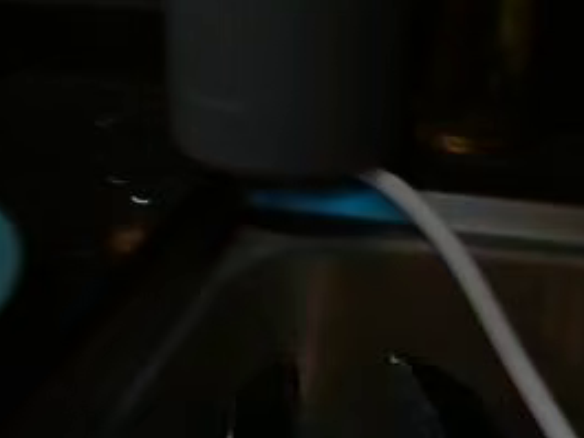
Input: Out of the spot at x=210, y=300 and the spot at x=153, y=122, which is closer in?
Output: the spot at x=210, y=300
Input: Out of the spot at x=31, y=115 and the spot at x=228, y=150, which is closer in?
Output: the spot at x=228, y=150
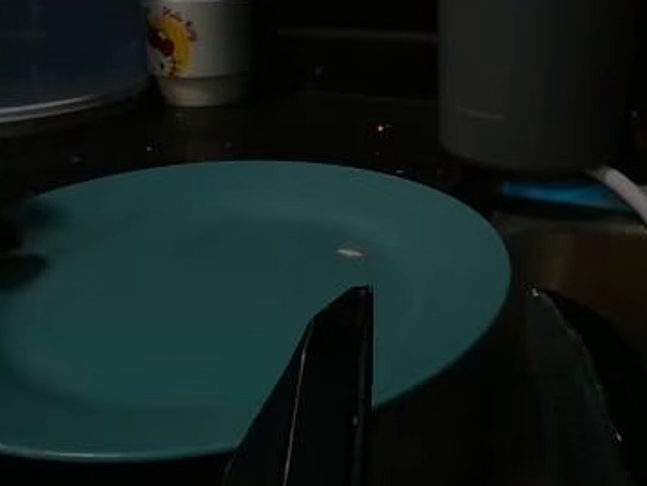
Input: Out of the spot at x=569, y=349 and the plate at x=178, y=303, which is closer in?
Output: the spot at x=569, y=349
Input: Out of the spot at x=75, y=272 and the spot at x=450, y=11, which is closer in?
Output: the spot at x=75, y=272
